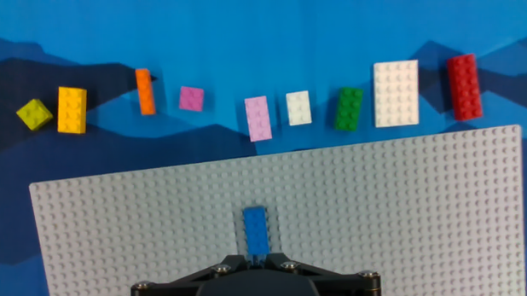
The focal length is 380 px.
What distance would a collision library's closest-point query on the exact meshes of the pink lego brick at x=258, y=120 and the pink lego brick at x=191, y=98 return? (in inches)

1.2

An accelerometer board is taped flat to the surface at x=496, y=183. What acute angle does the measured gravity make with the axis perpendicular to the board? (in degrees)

2

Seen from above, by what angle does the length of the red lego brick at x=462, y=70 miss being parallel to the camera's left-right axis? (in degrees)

78

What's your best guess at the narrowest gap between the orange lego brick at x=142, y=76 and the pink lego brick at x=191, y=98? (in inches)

0.7

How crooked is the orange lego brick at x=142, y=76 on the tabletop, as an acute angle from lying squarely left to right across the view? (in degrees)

86

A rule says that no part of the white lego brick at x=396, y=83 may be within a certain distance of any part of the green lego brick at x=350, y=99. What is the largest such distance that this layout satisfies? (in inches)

0.5

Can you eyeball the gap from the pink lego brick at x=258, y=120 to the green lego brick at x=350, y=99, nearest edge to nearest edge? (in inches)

1.9

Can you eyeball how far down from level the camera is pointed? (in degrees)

84

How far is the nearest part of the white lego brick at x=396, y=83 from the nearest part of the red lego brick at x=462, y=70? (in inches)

0.9

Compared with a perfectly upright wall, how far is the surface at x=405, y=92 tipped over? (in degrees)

89

